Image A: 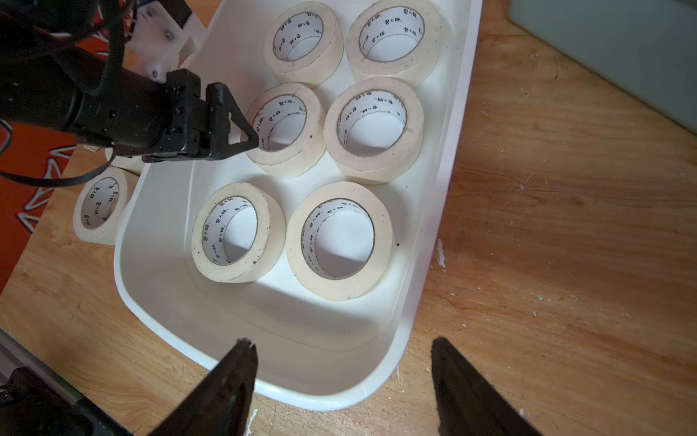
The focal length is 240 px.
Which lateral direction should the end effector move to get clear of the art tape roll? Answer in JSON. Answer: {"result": "right"}
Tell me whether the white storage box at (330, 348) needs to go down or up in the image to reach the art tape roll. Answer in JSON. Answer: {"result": "up"}
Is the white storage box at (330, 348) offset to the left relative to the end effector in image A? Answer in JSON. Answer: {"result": true}
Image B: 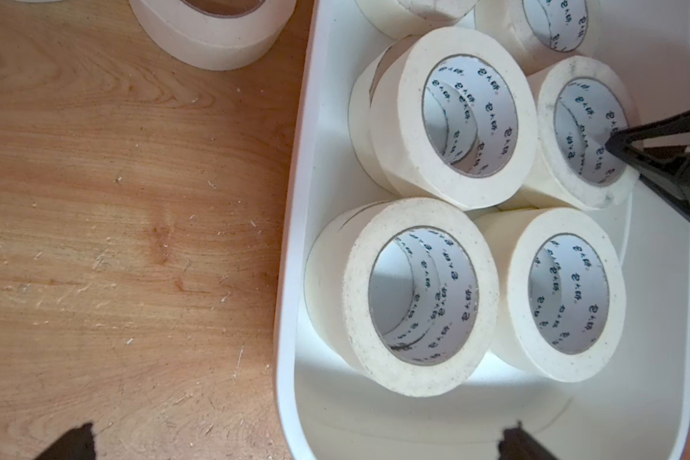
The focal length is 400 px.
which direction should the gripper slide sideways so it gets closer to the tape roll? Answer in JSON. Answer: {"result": "right"}
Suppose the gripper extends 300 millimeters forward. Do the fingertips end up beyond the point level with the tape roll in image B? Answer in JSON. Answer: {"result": true}
